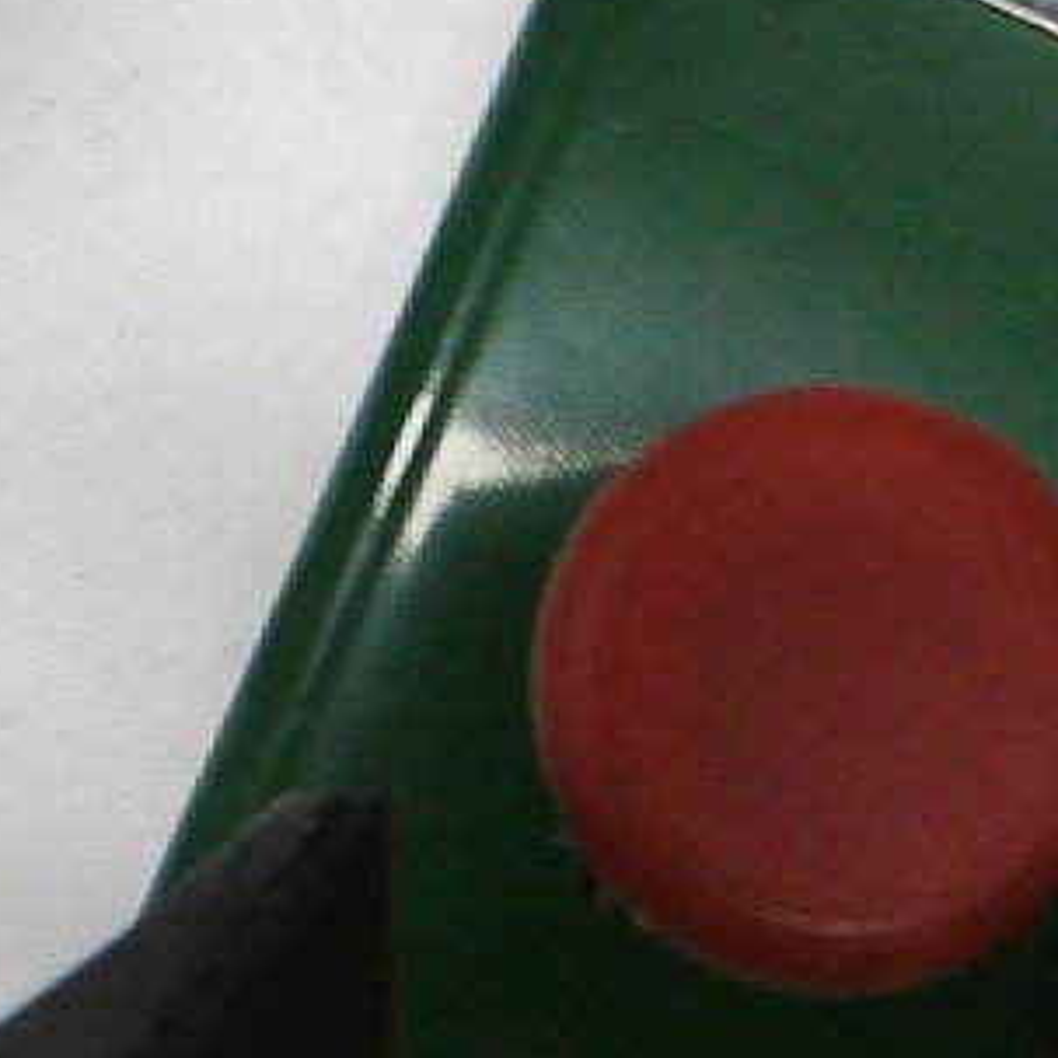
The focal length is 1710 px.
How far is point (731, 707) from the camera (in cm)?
10.9
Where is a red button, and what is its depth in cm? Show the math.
Location: (832, 658)
Edges: (832, 389), (832, 989)
Span in the image = 989 - 389 = 600 px
Real span: about 3.9 cm
Distance = focal length * real span / span in the image = 1710 * 3.9 / 600 = 11.1 cm
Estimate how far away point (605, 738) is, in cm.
10.9
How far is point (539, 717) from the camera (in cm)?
11.2
